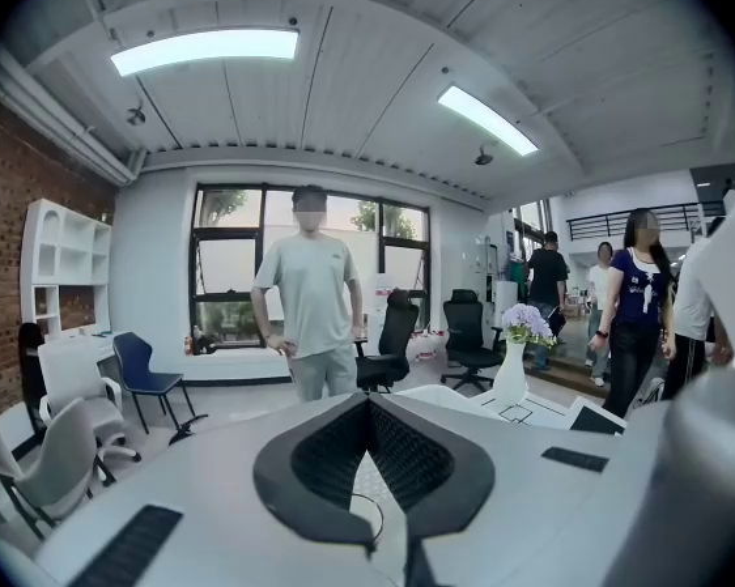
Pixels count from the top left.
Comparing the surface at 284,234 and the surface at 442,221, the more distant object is the surface at 442,221.
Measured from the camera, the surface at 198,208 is 2.0 m away.
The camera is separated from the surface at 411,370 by 2.6 m.
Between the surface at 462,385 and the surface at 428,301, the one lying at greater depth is the surface at 428,301.
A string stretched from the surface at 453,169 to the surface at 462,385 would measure 2.9 m.
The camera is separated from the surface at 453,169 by 2.5 m.
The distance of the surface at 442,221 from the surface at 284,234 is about 2.4 m.
